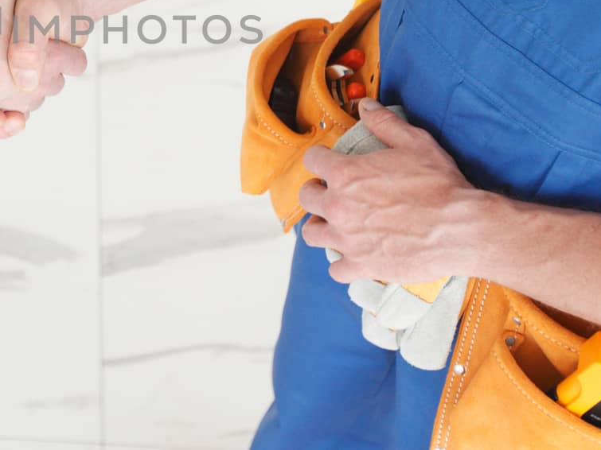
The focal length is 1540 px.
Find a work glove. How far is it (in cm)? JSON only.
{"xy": [396, 301], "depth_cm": 87.9}
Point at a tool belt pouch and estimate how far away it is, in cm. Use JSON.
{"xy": [312, 102], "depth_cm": 97.8}
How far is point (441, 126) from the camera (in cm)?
86.6
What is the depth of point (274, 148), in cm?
97.0
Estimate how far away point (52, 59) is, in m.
1.037
